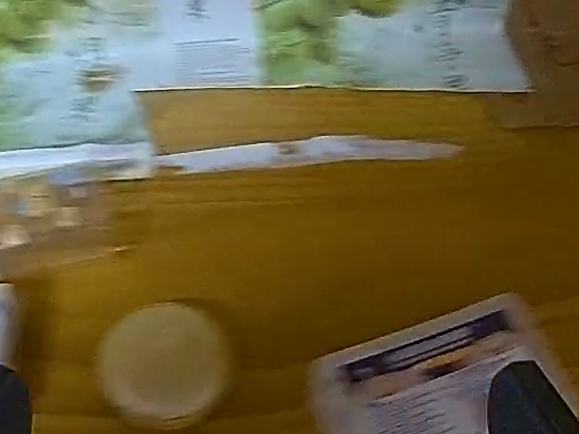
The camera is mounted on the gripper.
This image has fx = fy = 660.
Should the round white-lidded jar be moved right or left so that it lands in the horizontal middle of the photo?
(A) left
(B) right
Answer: (B)
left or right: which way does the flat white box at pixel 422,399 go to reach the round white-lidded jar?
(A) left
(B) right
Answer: (A)
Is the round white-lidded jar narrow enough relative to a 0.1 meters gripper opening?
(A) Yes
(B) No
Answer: (A)
